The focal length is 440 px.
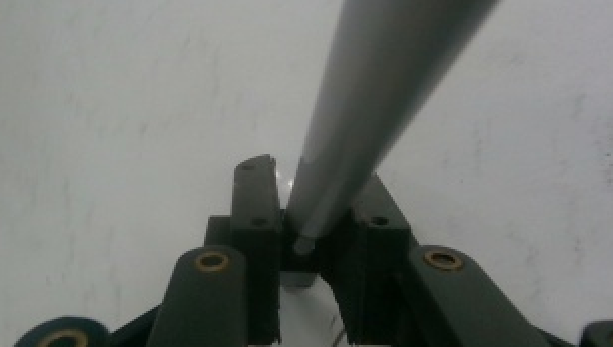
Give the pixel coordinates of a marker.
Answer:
(399,69)

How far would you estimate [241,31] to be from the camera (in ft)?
0.532

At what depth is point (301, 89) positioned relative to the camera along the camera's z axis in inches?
5.67

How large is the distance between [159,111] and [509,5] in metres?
0.121

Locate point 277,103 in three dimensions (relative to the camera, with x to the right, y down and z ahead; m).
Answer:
(-0.010, -0.023, 0.145)

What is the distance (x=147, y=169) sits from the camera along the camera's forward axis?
15.4 centimetres

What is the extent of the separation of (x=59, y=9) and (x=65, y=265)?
0.452 feet

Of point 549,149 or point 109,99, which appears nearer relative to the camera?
point 549,149

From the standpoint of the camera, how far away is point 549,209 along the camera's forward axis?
0.358 ft

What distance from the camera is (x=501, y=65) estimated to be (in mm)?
125

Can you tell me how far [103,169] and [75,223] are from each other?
2.3cm

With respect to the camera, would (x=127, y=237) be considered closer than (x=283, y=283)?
No

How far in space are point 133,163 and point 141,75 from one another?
0.040 metres

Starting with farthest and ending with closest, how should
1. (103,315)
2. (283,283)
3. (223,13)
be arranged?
(223,13), (103,315), (283,283)

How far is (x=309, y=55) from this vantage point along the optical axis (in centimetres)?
14.8

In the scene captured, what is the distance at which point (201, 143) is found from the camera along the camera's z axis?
15.0 centimetres

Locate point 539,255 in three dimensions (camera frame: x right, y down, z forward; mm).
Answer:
(54, 19, 107)

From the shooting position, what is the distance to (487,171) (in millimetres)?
117
